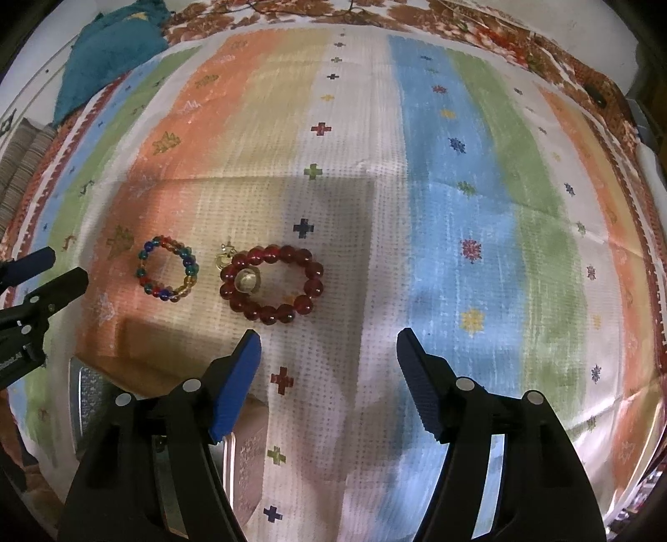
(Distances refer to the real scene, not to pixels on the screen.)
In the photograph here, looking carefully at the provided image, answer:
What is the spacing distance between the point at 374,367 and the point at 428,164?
183 mm

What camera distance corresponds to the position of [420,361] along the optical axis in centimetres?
9.1

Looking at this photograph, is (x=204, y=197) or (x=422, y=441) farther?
(x=204, y=197)

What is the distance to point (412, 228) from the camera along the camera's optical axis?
0.632 ft

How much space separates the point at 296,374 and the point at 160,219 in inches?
7.42

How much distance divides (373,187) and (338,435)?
0.190 meters

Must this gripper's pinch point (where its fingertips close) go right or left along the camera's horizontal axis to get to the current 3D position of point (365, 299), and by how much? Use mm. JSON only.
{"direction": "right", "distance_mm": 22}

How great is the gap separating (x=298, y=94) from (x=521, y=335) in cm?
34.0

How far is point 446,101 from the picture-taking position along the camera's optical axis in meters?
0.249

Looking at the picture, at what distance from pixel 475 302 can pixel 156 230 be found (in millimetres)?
285

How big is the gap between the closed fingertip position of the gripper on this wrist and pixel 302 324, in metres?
0.050

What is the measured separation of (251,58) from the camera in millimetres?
285

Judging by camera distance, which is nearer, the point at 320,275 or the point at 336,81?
the point at 320,275

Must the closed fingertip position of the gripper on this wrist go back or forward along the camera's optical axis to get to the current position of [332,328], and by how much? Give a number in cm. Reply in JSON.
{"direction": "forward", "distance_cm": 4.4}

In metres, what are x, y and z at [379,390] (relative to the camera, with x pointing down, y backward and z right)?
(0.079, -0.157, 0.032)

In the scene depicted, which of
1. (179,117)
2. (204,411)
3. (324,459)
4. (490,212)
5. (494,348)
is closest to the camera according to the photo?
(204,411)

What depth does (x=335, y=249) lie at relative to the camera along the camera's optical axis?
0.190 meters

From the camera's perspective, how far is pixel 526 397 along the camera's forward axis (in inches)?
2.42

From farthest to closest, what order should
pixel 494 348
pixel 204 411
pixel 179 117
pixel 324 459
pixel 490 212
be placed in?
pixel 179 117 → pixel 490 212 → pixel 494 348 → pixel 324 459 → pixel 204 411

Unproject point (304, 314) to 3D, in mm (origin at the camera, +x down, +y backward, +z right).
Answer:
(29, -175, -20)

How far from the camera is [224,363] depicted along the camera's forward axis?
86mm

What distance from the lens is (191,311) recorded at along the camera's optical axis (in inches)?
7.00

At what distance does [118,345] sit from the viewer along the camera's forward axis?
16.3 centimetres

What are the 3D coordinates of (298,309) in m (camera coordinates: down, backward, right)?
(0.025, -0.176, -0.024)

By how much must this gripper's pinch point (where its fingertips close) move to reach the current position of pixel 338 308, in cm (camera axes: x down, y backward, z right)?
(-1.2, -4.7, 0.3)

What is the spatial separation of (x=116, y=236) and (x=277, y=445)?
0.249 m

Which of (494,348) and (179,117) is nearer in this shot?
(494,348)
